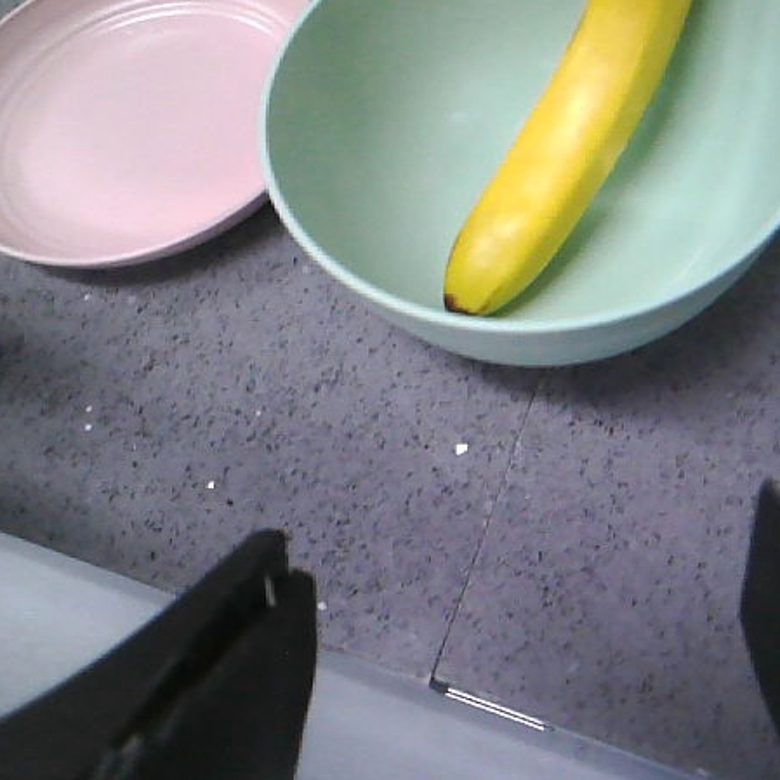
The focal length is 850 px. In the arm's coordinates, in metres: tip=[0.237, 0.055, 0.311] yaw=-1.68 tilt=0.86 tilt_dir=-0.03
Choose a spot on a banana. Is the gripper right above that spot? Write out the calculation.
Banana: pixel (574, 136)
Where the gripper would land: (585, 729)
Error right in the image ≈ 0.011 m
Error up in the image ≈ 0.205 m
Image right, in the arm's axes = (cos(yaw), sin(yaw)) = (cos(-1.68), sin(-1.68)) = (-0.109, -0.994)
Image up, in the arm's axes = (-sin(yaw), cos(yaw)) = (0.994, -0.109)
Move = error right × image right + error up × image up = 0.011 × (-0.109, -0.994) + 0.205 × (0.994, -0.109) = (0.203, -0.033) m
Goal = tip + move = (0.237, 0.055) + (0.203, -0.033) = (0.440, 0.022) m
Distance to move = √(0.203² + (-0.033)²) = 0.206 m
Lined up (within 0.02 m)? 0.206 ≥ 0.02, so no
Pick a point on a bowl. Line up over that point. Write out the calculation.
Bowl: pixel (412, 72)
Where the gripper would land: (585, 729)
Error right in the image ≈ -0.056 m
Error up in the image ≈ 0.256 m
Image right, in the arm's axes = (cos(yaw), sin(yaw)) = (cos(-1.68), sin(-1.68)) = (-0.109, -0.994)
Image up, in the arm's axes = (-sin(yaw), cos(yaw)) = (0.994, -0.109)
Move = error right × image right + error up × image up = -0.056 × (-0.109, -0.994) + 0.256 × (0.994, -0.109) = (0.261, 0.028) m
Goal = tip + move = (0.237, 0.055) + (0.261, 0.028) = (0.498, 0.083) m
Distance to move = √(0.261² + 0.028²) = 0.262 m
Already lined up (within 0.02 m)? 0.262 ≥ 0.02, so no
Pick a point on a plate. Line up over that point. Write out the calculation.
Plate: pixel (106, 101)
Where the gripper would land: (585, 729)
Error right in the image ≈ -0.227 m
Error up in the image ≈ 0.302 m
Image right, in the arm's axes = (cos(yaw), sin(yaw)) = (cos(-1.68), sin(-1.68)) = (-0.109, -0.994)
Image up, in the arm's axes = (-sin(yaw), cos(yaw)) = (0.994, -0.109)
Move = error right × image right + error up × image up = -0.227 × (-0.109, -0.994) + 0.302 × (0.994, -0.109) = (0.325, 0.193) m
Goal = tip + move = (0.237, 0.055) + (0.325, 0.193) = (0.562, 0.248) m
Distance to move = √(0.325² + 0.193²) = 0.378 m
Already lined up (within 0.02 m)? 0.378 ≥ 0.02, so no
